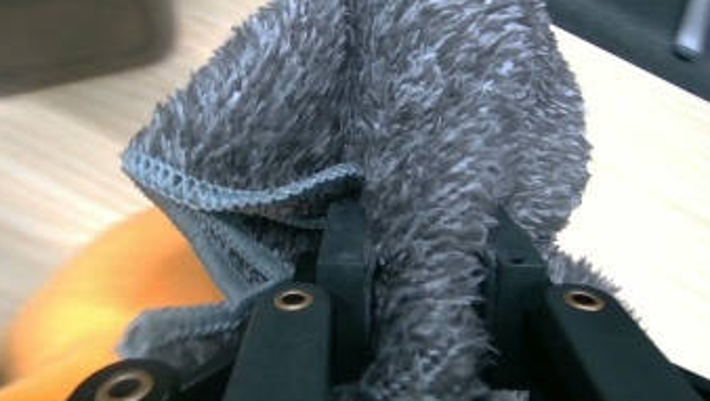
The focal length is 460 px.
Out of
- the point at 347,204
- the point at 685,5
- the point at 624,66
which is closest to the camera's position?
the point at 347,204

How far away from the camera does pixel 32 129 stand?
0.853 feet

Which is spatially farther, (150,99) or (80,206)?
(150,99)

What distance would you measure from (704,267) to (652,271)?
0.140 ft

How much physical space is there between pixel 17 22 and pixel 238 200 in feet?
0.71

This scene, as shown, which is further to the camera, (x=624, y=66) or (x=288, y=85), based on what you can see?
(x=624, y=66)

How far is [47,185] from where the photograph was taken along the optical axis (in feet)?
0.81

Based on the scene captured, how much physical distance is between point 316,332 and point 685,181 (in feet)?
1.20

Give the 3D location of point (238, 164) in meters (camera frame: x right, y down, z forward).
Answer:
(-0.020, -0.006, 0.080)

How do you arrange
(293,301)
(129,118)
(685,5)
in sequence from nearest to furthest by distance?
(293,301), (129,118), (685,5)

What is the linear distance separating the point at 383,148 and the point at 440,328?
33 mm

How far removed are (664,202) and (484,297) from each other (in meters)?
0.31

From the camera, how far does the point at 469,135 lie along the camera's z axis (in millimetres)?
80

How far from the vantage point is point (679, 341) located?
0.876 ft

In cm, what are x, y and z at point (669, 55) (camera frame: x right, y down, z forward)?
(102.0, -47.2, 143.4)

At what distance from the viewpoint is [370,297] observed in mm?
79

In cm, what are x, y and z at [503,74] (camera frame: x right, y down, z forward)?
(2.7, -2.3, 8.2)

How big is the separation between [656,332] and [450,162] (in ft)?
0.86

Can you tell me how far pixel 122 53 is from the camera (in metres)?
0.28

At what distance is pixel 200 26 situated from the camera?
1.031 feet

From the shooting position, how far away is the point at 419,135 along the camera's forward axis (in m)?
0.08

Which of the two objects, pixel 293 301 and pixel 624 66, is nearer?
pixel 293 301

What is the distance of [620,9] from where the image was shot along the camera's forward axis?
150.1cm
